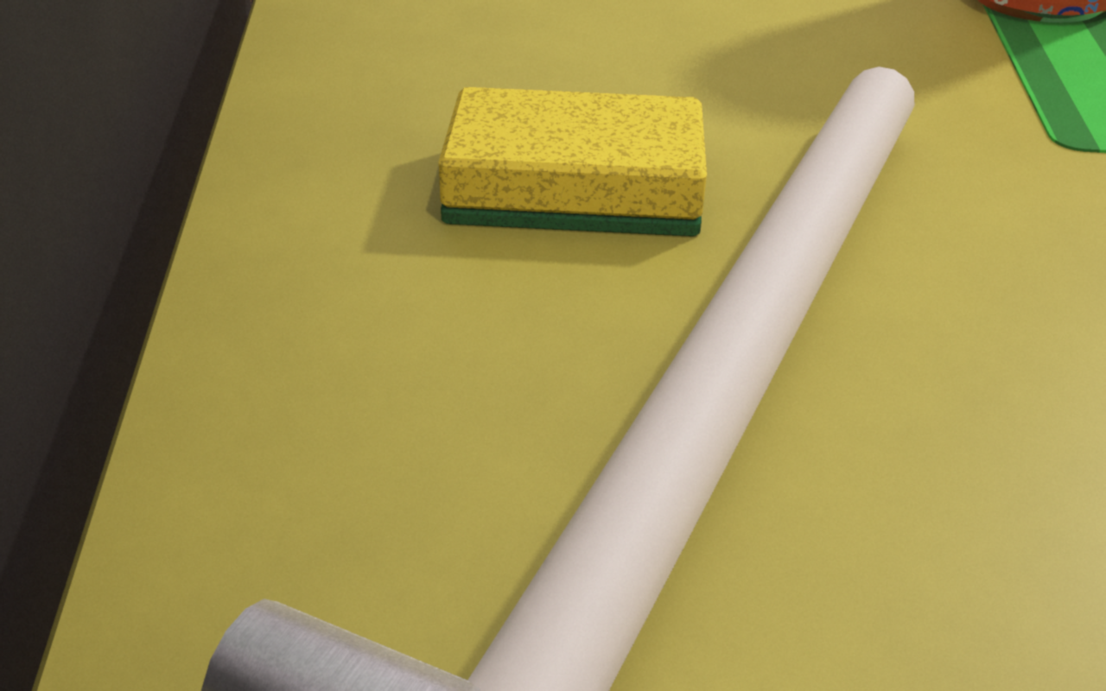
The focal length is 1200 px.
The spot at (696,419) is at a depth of 0.282m.
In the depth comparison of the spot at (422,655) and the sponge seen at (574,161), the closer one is the spot at (422,655).
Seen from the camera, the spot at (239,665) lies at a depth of 0.224m.
